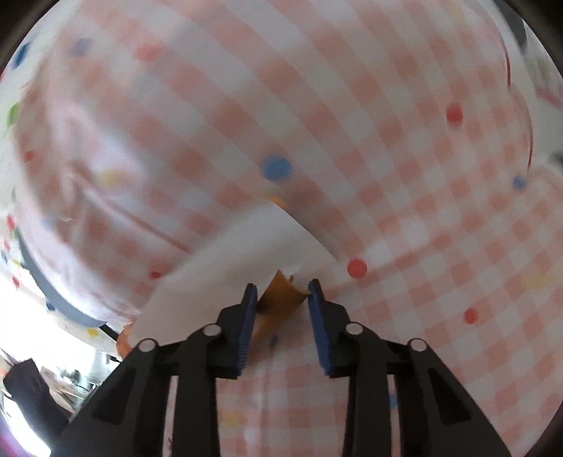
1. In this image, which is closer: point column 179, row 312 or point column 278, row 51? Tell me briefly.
Point column 278, row 51 is closer.
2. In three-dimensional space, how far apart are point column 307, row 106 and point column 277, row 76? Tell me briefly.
The distance is about 2.0 centimeters.
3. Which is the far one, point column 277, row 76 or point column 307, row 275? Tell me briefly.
Point column 307, row 275 sits farther back.
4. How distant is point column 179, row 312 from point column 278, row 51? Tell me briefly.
My estimate is 20.8 centimeters.
